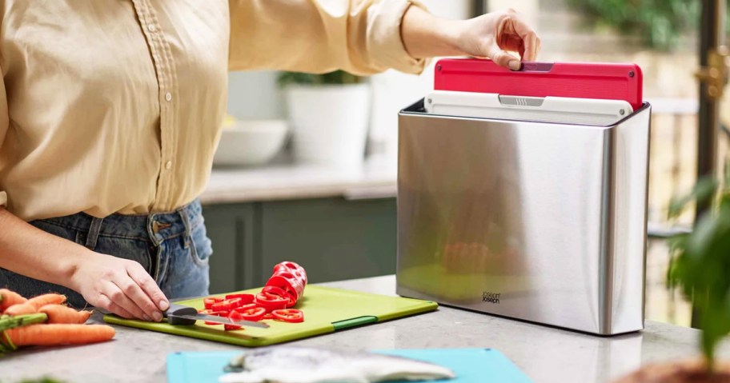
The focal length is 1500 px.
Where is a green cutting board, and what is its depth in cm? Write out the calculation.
Location: (315, 317)
Edge pixels: (104, 320), (435, 303)
Apparent span = √((435 - 104)² + (320 - 303)²) = 331 px
Actual span ≈ 34.5 cm
Depth = focal length · actual span / apparent span = 1500 · 34.5 / 331 = 156.3 cm
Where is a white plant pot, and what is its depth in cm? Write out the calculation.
Location: (329, 123)
Edge pixels: (309, 86), (352, 165)
Apparent span = √((352 - 309)² + (165 - 86)²) = 90 px
Actual span ≈ 18.8 cm
Depth = focal length · actual span / apparent span = 1500 · 18.8 / 90 = 313.3 cm
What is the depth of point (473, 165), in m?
1.58
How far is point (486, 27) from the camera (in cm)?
168.9
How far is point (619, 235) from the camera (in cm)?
147.3
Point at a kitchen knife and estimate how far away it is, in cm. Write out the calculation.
Location: (194, 316)
Edge pixels: (162, 313), (268, 326)
Apparent span = √((268 - 162)² + (326 - 313)²) = 107 px
Actual span ≈ 10.7 cm
Depth = focal length · actual span / apparent span = 1500 · 10.7 / 107 = 150.0 cm
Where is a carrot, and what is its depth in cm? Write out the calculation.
Location: (64, 314)
Edge pixels: (38, 310), (88, 317)
Apparent span = √((88 - 38)² + (317 - 310)²) = 50 px
Actual span ≈ 4.9 cm
Depth = focal length · actual span / apparent span = 1500 · 4.9 / 50 = 147.0 cm
